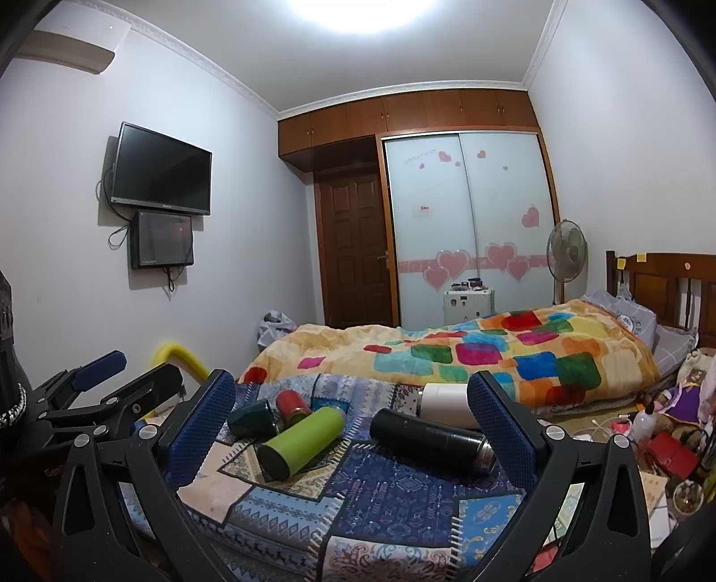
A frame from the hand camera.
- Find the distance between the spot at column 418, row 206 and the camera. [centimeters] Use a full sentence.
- Along the camera's viewing axis, the spot at column 418, row 206 is 221.8 cm out.
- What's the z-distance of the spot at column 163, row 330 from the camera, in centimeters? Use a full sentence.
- Relative to the camera, the spot at column 163, row 330 sits at a depth of 123.1 cm.
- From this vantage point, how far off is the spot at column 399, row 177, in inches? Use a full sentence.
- The range from the camera to the spot at column 399, row 177 is 87.8 in.
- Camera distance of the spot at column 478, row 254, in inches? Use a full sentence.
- The z-distance from the camera to the spot at column 478, row 254 is 82.8 in.
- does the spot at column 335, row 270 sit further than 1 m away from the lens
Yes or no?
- yes
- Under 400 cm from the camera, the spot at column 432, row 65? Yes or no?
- yes
